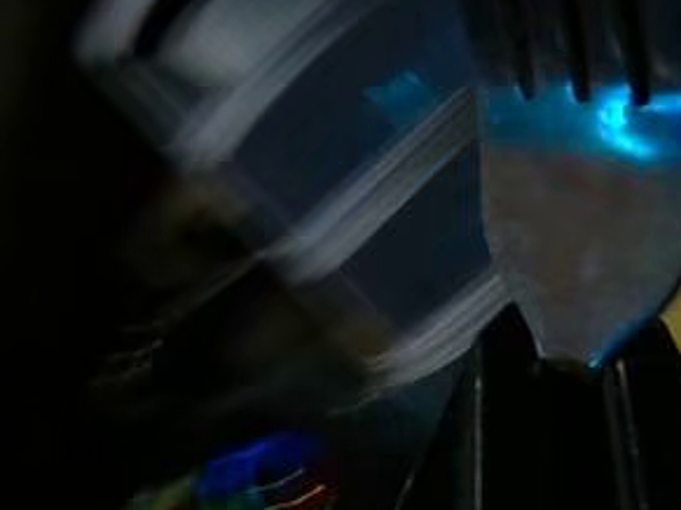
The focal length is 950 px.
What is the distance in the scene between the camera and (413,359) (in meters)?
0.656

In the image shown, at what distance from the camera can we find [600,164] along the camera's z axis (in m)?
0.099

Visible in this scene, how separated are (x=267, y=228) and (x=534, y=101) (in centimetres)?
56.0

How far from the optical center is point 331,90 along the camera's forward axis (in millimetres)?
617

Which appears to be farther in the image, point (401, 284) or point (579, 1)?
point (401, 284)

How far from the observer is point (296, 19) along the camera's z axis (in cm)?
61.1

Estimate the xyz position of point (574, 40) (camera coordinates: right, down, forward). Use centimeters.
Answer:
(2.6, -2.4, 10.1)

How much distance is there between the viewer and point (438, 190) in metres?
0.604

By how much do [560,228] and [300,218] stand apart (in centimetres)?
55.3

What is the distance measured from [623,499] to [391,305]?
0.579 m

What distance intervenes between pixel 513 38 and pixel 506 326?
0.120 feet

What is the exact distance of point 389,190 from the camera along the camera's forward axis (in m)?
0.609

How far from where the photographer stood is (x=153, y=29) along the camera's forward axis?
0.664 meters

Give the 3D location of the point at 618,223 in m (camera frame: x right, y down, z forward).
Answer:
(0.029, -0.003, 0.095)

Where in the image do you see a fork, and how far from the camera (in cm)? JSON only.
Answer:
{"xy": [560, 85], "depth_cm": 10.3}

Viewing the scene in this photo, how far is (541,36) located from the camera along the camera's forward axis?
0.342 feet

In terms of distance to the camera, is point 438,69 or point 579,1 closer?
point 579,1
